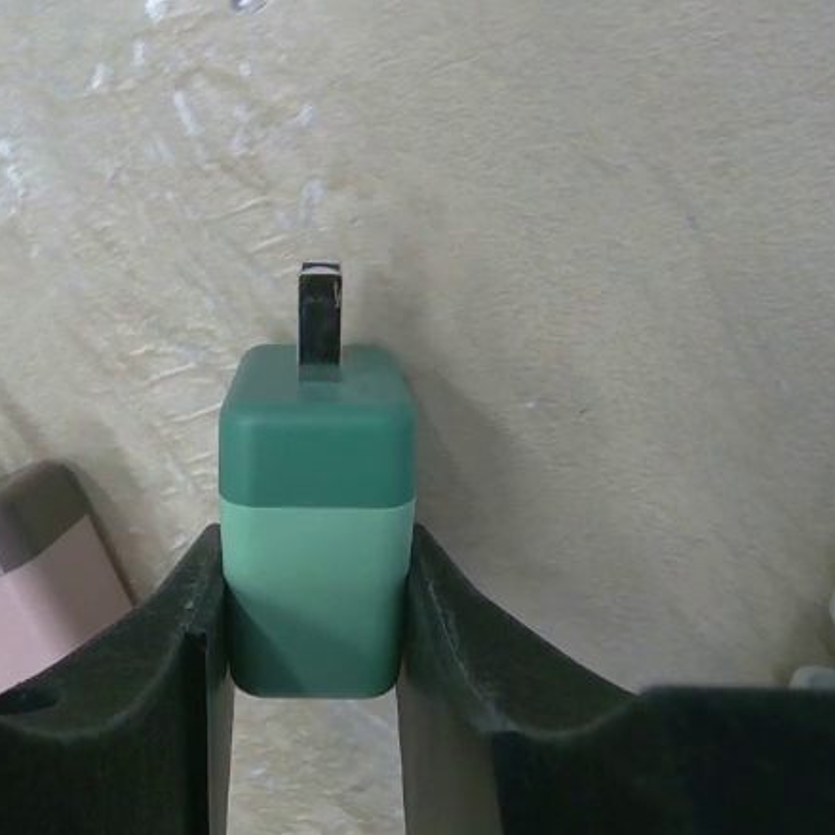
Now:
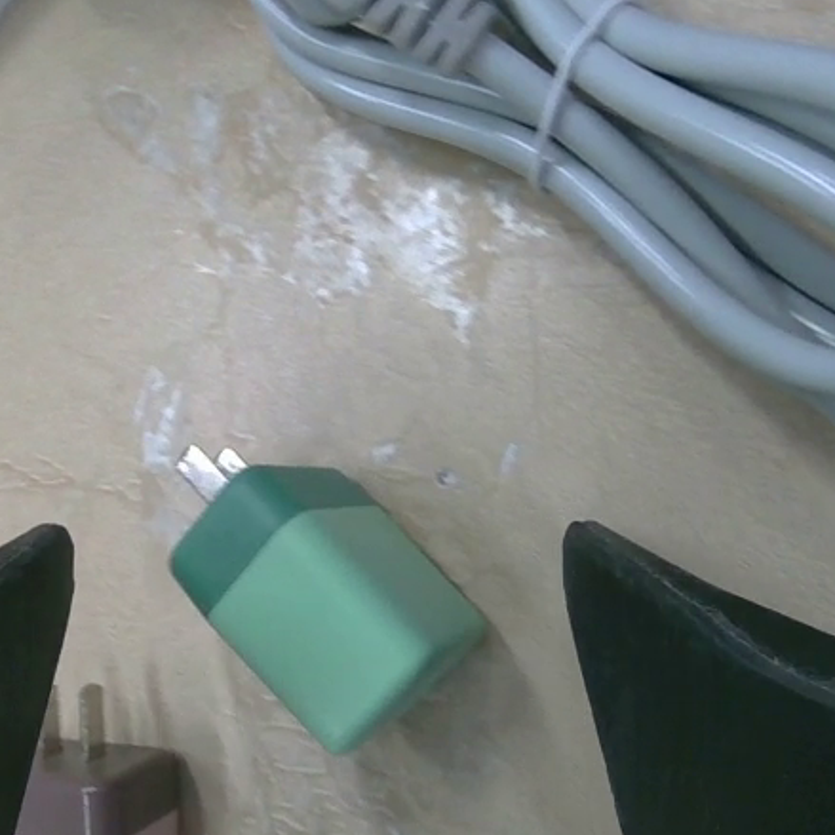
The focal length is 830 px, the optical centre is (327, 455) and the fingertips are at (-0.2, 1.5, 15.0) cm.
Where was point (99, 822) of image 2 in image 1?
[2, 543]
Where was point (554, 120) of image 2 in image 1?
out of view
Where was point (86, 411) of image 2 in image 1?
out of view
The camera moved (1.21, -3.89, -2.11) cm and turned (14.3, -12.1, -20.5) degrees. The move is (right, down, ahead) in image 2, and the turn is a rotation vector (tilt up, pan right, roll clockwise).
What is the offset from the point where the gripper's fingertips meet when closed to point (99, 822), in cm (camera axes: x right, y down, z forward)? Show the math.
Same point in image 1: (2, 543)
Lens distortion: small
Corrected for the turn = (2, 543) rotated by (-14.3, 12.1, 20.5) degrees = (134, 657)
Disparity in y = 657 − 822 = -165 px
Pixels from centre = 657 − 455 = 202 px
Depth = (focal length × move down − pixels from centre × move ahead) ÷ disparity = (830 × (-3.89) − 202 × (-2.11)) ÷ (-165) = (-3228.7 − (-426.22)) ÷ (-165) = -2802.48 ÷ (-165) = 17.0 cm
Right of the camera = (x − centre x) × depth ÷ focal length = (99 − 327) × 17.0 ÷ 830 = -4.7 cm
Down from the camera = (y − centre y) × depth ÷ focal length = (822 − 455) × 17.0 ÷ 830 = 7.5 cm
From the fingertips = (right, down, depth) − fingertips = (-4.7, 7.5, 17.0) − (-0.2, 1.5, 15.0) = (-4.5, 6.0, 2.0) cm
Between the fingers? no
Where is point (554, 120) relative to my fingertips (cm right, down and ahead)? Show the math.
Same point in image 1: out of view, so can't triangulate
Estimated depth ≈ 13.2 cm
Right of the camera = (x − centre x) × depth ÷ focal length = (554 − 327) × 13.2 ÷ 830 = 3.6 cm
Down from the camera = (y − centre y) × depth ÷ focal length = (120 − 455) × 13.2 ÷ 830 = -5.3 cm
From the fingertips = (right, down, depth) − fingertips = (3.6, -5.3, 13.2) − (-0.2, 1.5, 15.0) = (3.8, -6.8, -1.8) cm
Between the fingers? no
